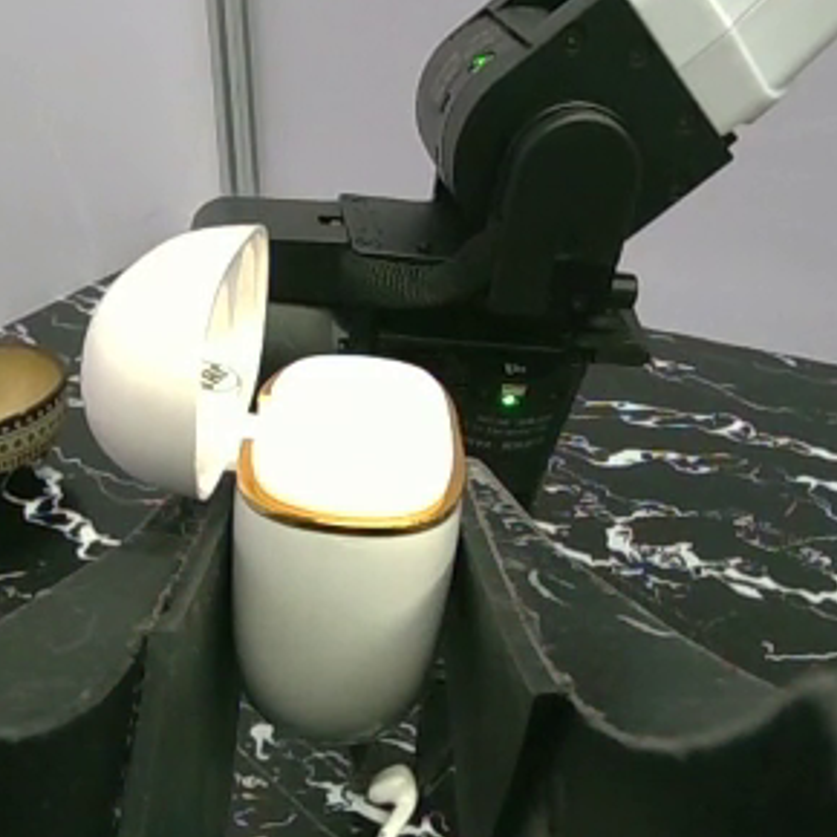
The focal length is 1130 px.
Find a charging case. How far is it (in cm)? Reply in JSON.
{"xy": [347, 460], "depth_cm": 11.1}
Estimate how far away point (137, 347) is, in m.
0.12
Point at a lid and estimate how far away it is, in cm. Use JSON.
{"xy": [174, 330], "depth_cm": 11.9}
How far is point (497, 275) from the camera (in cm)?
29.3
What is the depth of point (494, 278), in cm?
29.4
